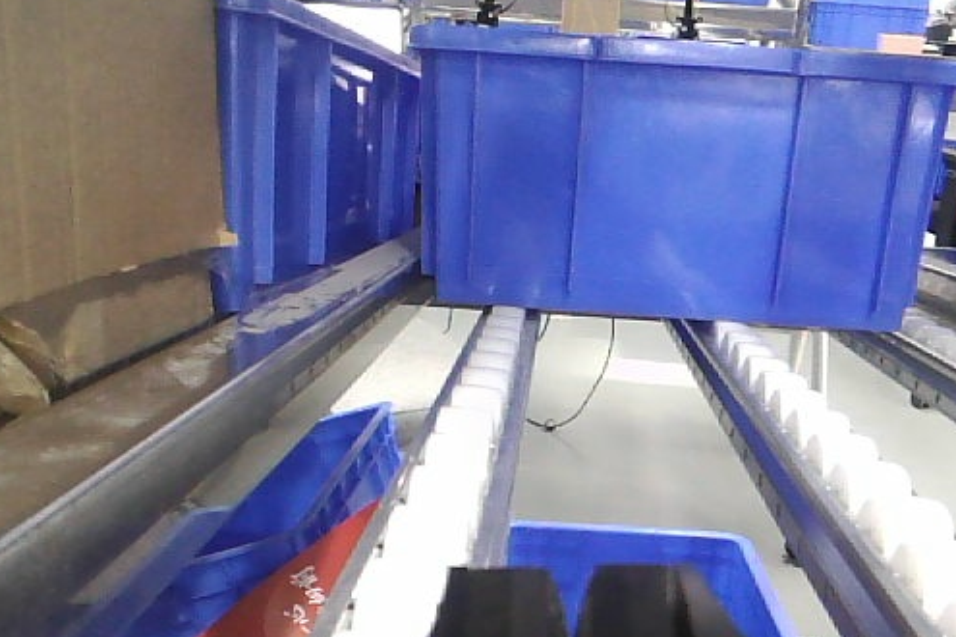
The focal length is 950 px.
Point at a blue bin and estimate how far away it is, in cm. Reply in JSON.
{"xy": [688, 172], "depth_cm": 61.4}
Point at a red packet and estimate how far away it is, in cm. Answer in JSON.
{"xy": [261, 614], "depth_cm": 79.9}
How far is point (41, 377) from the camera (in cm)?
35.6
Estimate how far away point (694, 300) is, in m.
0.669
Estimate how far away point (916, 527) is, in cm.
32.5
